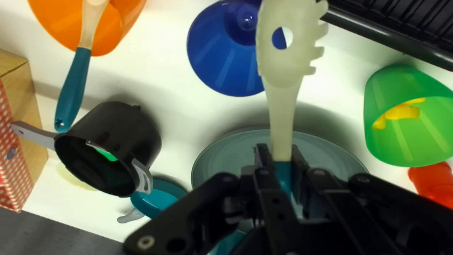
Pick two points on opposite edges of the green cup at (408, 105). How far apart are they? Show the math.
Real size ~ 9.4 cm
Edges: (408, 64), (408, 167)
Size in the image = 167 - 64 = 103 px
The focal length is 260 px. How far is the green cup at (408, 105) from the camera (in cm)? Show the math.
Depth = focal length * real size / size in the image = 260 * 9.4 / 103 = 23.7 cm
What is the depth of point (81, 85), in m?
0.217
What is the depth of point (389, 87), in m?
0.220
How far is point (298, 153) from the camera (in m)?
0.154
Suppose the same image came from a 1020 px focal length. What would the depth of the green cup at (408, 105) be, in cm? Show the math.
Depth = focal length * real size / size in the image = 1020 * 9.4 / 103 = 93.1 cm
